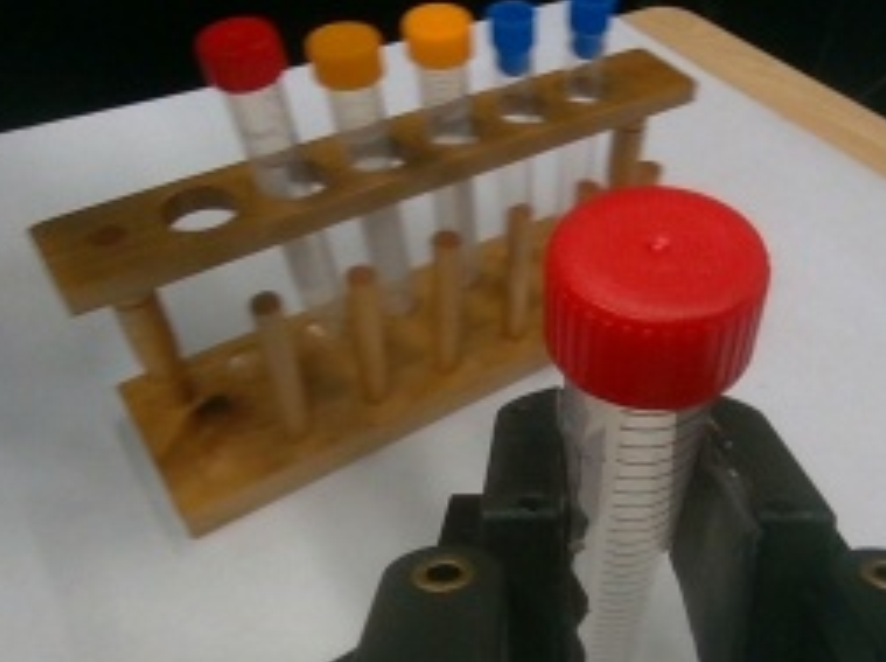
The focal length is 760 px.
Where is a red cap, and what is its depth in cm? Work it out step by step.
Pixel: (236, 43)
Opposite edges: (197, 56), (285, 56)
Span in the image = 285 − 197 = 88 px
True span ≈ 2.2 cm
Depth = focal length × true span ÷ span in the image = 760 × 2.2 ÷ 88 = 19.0 cm
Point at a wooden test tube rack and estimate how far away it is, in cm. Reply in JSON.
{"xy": [257, 411], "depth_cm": 26.8}
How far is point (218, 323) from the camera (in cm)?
31.7
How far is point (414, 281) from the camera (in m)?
0.299
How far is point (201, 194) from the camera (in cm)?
23.5
